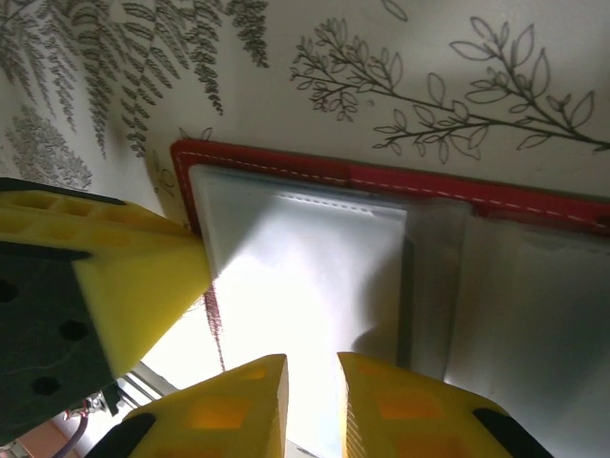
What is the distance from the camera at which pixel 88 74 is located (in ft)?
0.391

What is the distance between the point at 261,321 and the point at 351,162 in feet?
0.193

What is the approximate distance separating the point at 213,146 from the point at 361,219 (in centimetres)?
4.7

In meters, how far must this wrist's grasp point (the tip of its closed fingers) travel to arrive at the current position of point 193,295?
0.045

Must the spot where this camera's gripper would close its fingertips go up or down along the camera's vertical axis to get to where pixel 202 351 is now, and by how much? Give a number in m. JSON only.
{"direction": "down", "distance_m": 0.020}

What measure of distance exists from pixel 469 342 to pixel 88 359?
9.2 cm

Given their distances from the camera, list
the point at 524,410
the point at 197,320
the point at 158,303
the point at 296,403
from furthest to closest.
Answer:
the point at 197,320
the point at 296,403
the point at 158,303
the point at 524,410

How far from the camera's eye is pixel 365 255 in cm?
8.2

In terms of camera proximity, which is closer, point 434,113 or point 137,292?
point 434,113

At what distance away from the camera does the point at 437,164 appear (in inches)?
2.75

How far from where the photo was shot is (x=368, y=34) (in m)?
0.066

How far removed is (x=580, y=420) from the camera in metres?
0.075

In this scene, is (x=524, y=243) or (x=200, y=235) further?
(x=200, y=235)

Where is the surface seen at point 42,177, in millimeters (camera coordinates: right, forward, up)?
(-129, 179, 25)

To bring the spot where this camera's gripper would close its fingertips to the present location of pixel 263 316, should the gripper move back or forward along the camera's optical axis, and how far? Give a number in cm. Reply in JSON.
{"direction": "forward", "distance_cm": 1.8}

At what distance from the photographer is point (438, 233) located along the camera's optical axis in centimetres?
7.2

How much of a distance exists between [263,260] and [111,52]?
0.076 m

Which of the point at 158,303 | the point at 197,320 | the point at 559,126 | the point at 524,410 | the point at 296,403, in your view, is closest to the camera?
the point at 559,126

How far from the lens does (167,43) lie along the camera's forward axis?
9.4 cm

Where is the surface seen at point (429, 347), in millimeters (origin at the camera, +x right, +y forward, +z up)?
(28, 86, -27)

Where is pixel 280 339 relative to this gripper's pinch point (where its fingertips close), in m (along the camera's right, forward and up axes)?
(-0.009, 0.020, 0.002)

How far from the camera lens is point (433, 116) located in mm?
66

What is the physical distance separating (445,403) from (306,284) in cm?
4.3

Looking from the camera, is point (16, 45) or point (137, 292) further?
point (16, 45)

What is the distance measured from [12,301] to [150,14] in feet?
0.249

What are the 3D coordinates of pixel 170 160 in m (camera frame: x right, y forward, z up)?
(-0.043, 0.115, 0.021)

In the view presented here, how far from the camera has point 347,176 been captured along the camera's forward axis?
0.264 ft
